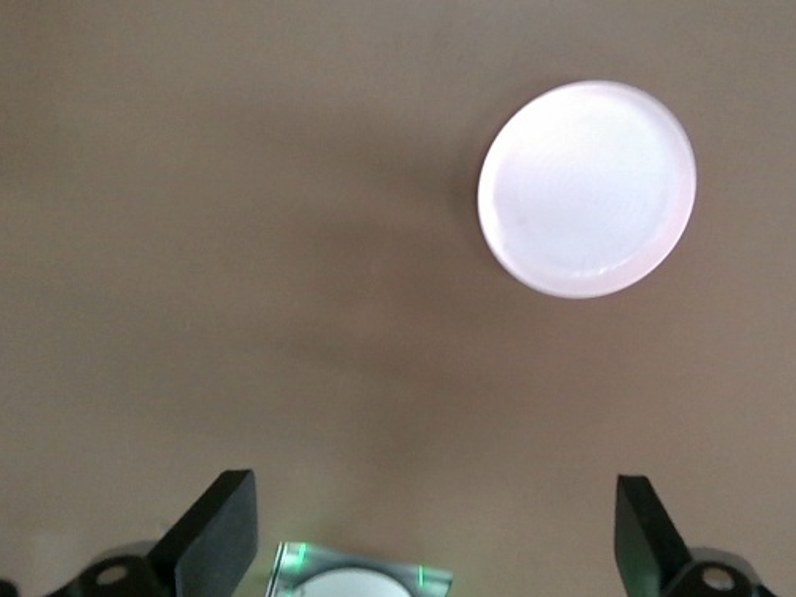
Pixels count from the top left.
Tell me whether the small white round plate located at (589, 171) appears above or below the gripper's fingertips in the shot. The small white round plate located at (589, 171) appears above the gripper's fingertips in the shot.
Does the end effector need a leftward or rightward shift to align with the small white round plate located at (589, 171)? That's right.
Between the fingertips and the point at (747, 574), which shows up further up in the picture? In the picture, the fingertips appear further up.
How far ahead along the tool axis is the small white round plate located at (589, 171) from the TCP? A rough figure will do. 38 centimeters from the fingertips.
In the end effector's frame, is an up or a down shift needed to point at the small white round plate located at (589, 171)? Shift up.
